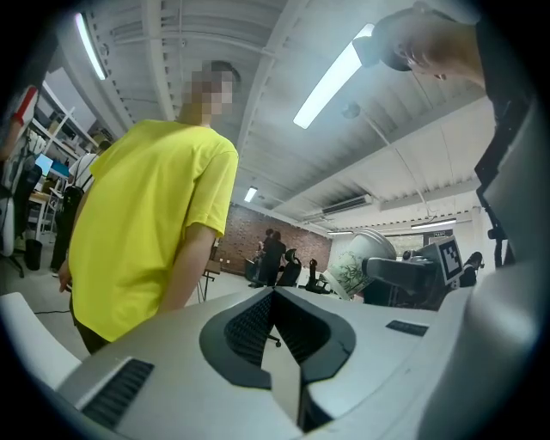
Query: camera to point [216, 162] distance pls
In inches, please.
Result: 14.0 in
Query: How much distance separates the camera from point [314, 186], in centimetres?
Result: 276.2 cm
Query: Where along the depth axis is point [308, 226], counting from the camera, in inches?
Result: 220.6 in
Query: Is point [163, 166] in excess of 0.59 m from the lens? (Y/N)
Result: N
